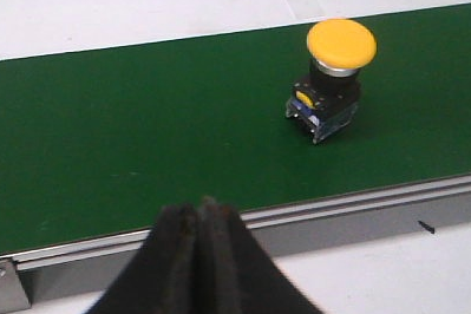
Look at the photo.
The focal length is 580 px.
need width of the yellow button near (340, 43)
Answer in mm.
37 mm.
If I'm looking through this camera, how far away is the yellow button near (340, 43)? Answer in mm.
323 mm.
